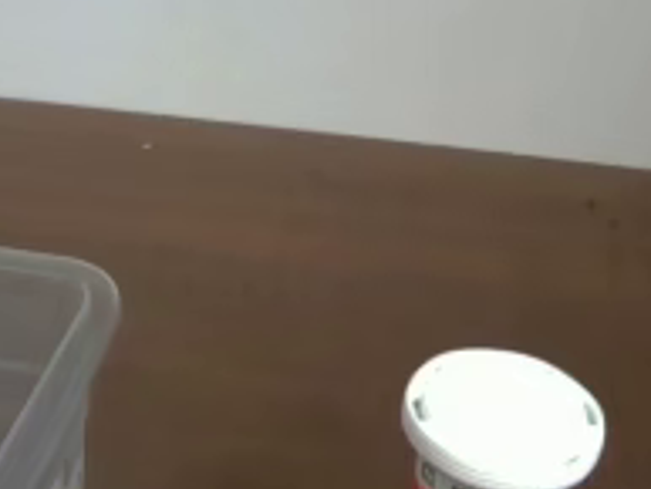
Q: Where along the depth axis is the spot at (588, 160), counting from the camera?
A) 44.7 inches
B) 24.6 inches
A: B) 24.6 inches
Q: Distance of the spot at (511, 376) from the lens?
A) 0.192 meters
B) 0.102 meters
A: A) 0.192 meters
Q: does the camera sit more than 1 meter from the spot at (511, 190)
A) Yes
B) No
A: B) No
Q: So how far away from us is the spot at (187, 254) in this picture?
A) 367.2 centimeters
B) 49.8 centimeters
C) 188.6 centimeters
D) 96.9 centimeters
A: B) 49.8 centimeters
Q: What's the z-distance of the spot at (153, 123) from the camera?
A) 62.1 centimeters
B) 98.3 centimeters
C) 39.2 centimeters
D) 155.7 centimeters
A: A) 62.1 centimeters
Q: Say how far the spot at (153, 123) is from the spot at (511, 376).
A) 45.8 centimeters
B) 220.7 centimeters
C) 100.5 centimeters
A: A) 45.8 centimeters
